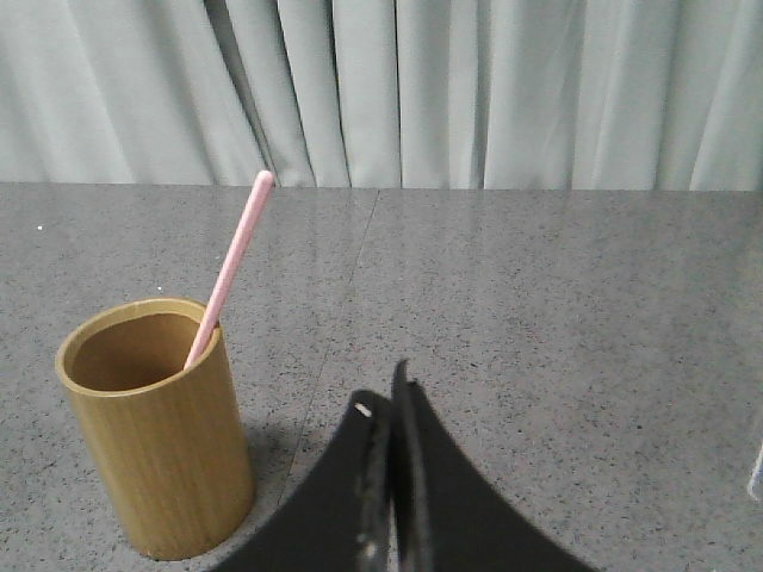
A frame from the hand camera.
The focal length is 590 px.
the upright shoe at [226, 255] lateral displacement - Not in this picture
